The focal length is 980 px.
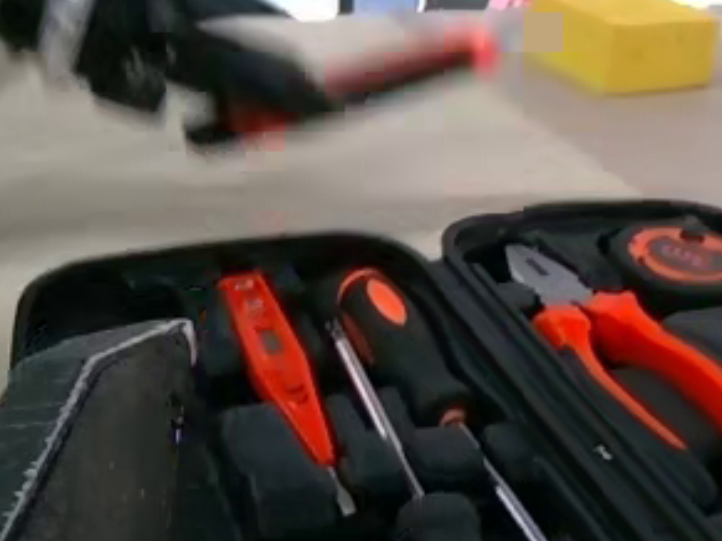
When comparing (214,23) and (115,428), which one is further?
(214,23)

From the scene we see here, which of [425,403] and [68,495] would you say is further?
[425,403]

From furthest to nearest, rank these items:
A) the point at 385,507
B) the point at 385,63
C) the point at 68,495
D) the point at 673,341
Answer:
the point at 385,63, the point at 673,341, the point at 385,507, the point at 68,495

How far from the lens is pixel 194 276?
34.8cm

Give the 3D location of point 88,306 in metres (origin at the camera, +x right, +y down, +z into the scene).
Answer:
(-0.091, 0.012, 0.338)

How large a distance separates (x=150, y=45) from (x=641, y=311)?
0.657ft

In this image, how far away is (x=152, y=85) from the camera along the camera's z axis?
37.7 centimetres

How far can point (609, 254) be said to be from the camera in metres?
0.38

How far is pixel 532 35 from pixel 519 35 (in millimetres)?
89

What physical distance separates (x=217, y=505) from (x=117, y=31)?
0.19 meters

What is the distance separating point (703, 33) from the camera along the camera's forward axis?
66.3 centimetres

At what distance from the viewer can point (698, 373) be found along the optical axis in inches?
11.86

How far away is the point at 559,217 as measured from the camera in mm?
402

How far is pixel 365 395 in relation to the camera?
0.29 meters

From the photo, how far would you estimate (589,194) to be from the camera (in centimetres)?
48.8

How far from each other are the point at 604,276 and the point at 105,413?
30.9 cm

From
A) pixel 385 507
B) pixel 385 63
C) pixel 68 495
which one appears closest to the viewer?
pixel 68 495

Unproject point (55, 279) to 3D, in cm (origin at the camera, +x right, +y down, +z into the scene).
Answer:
(-9.9, 0.3, 32.8)

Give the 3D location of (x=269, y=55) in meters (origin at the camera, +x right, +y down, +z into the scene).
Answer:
(-0.033, -0.079, 0.369)

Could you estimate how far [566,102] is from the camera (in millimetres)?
637

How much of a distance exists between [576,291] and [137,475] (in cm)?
28.6

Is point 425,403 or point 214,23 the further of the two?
point 214,23

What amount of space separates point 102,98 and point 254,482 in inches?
7.44
